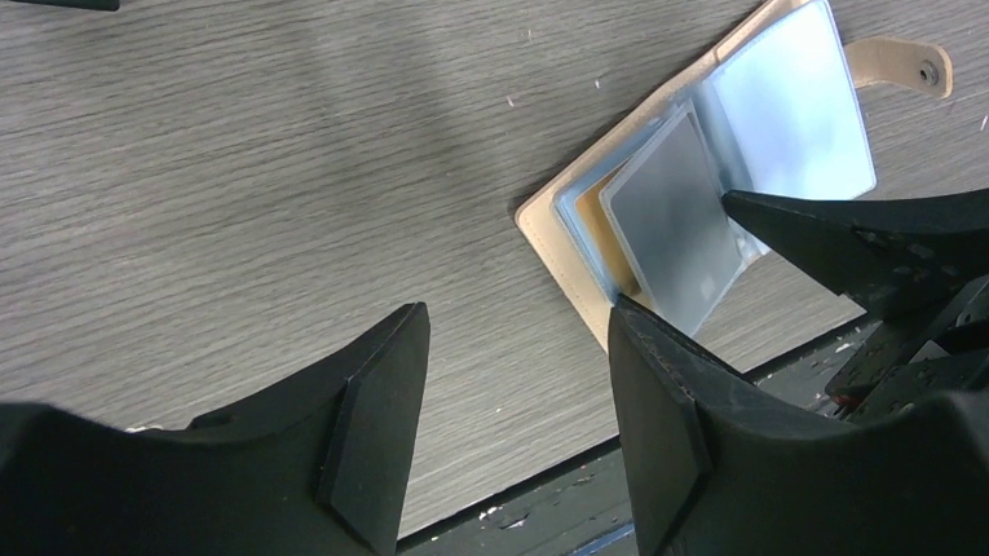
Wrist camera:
Along the approach direction, how far is the beige card holder at [886, 58] past the fingertips in inches? Number only.

5

The beige card holder at [886, 58] sits on which side of the fingers, left or right?

right

